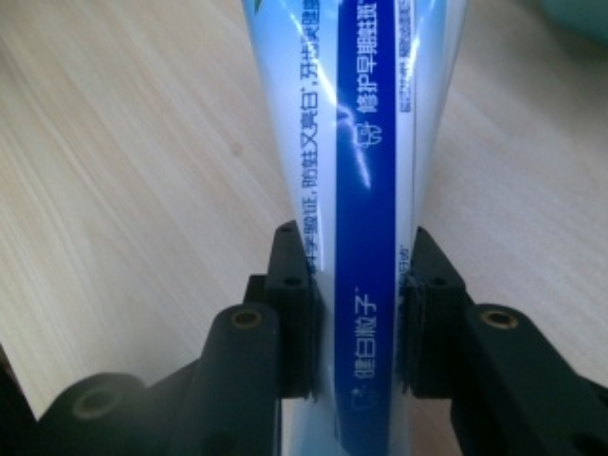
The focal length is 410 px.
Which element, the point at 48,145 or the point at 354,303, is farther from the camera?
the point at 48,145

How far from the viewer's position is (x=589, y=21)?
0.459ft

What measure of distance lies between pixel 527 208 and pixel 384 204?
0.091m

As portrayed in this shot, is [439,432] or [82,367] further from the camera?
[82,367]

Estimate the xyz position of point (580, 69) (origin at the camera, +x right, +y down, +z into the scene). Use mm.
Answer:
(100, -57, 147)

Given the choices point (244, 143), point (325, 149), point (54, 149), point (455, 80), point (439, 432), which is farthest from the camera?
point (54, 149)

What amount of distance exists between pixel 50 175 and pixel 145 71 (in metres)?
0.074

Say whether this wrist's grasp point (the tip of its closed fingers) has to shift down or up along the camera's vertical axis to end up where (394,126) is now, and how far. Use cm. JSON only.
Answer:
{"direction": "up", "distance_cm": 2.8}

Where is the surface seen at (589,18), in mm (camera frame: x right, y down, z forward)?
(98, -72, 139)

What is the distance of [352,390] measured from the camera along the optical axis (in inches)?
3.34

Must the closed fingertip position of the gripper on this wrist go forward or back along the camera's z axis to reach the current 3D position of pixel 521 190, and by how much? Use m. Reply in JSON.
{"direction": "forward", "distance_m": 0.034}

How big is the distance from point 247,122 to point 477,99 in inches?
3.78

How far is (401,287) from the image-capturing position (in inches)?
3.25

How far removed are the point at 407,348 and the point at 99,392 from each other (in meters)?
0.056

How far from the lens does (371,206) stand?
8.0cm

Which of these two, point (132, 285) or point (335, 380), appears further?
point (132, 285)

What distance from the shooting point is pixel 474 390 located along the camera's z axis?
6.8 centimetres

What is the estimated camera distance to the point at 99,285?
19.3 centimetres

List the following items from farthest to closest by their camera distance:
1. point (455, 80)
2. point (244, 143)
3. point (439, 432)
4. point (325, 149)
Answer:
point (244, 143)
point (455, 80)
point (439, 432)
point (325, 149)

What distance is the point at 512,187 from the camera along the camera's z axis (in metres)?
0.147

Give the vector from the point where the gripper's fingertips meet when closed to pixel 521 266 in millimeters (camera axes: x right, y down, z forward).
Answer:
(65, 5, 30)

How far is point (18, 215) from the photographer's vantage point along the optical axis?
0.216 metres

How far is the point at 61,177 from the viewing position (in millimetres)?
212

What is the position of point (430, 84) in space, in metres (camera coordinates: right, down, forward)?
(0.025, -0.028, 0.080)

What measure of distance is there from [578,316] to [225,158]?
14.9cm

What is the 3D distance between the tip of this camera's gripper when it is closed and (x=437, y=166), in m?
0.068
